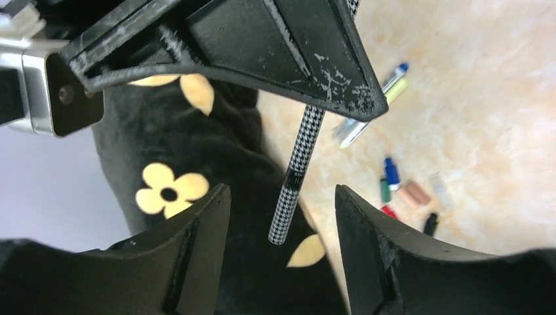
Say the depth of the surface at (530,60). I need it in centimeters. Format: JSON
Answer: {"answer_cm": 25.2}
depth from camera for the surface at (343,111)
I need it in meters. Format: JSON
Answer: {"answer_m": 0.123}
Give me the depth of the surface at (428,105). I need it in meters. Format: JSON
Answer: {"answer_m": 0.320}
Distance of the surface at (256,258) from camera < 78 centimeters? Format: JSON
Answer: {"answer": true}
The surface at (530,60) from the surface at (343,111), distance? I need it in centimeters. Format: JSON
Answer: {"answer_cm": 24.5}
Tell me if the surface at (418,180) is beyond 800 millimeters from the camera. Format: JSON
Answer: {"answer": false}
